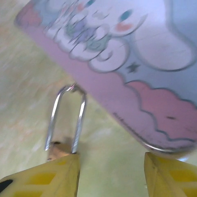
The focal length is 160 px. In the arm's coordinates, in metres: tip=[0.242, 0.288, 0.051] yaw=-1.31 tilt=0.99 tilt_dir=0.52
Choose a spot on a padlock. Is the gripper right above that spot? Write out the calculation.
Padlock: at (56, 150)
Where the gripper would land: (131, 167)
Offset right in the picture ≈ -0.061 m
Offset up in the picture ≈ 0.016 m
Picture right, in the arm's axes = (cos(yaw), sin(yaw)) = (cos(-1.31), sin(-1.31)) = (0.258, -0.966)
Picture up, in the arm's axes = (-sin(yaw), cos(yaw)) = (0.966, 0.258)
Move = offset right * picture right + offset up * picture up = -0.061 * (0.258, -0.966) + 0.016 * (0.966, 0.258) = (0.000, 0.063) m
Goal = tip + move = (0.242, 0.288) + (0.000, 0.063) = (0.242, 0.351) m
Distance to move = sqrt(0.000^2 + 0.063^2) = 0.063 m
Lined up (within 0.02 m)? 0.063 >= 0.02, so no
